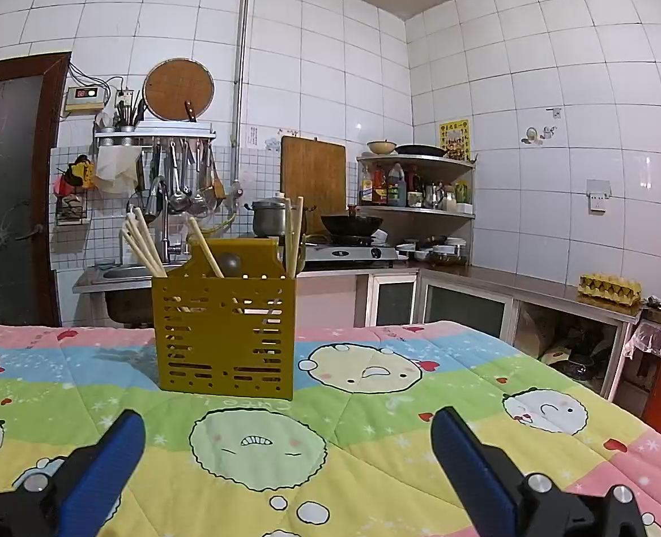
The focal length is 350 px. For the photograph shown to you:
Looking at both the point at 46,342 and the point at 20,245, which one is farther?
the point at 20,245

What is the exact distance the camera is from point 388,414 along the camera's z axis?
1.038ft

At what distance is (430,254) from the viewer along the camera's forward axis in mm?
2013

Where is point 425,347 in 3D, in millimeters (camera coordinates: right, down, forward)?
(146, 116, 505)

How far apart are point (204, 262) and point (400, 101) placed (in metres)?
2.458

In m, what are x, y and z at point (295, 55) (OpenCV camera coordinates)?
(-0.170, -1.342, 1.883)

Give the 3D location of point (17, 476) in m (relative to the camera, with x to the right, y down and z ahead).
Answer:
(-0.237, 0.154, 0.148)

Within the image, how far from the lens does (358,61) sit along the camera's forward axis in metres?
2.156

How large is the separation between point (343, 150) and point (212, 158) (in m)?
0.848

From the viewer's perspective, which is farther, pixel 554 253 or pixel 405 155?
pixel 405 155

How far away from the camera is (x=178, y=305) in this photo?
338 mm

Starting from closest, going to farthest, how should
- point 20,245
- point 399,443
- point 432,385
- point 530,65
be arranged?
point 399,443, point 432,385, point 20,245, point 530,65

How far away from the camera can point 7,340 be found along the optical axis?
0.386 meters

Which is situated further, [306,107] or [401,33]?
[401,33]

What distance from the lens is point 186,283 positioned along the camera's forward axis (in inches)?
13.23

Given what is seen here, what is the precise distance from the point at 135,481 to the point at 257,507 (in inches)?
3.73

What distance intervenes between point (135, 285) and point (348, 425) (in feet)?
3.208

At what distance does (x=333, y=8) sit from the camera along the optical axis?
6.554 feet

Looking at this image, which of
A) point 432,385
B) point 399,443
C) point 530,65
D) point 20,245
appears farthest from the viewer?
point 530,65

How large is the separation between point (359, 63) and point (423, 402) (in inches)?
95.23

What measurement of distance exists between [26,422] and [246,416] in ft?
0.755

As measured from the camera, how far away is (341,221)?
1.708 metres

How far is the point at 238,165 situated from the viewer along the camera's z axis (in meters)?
1.701
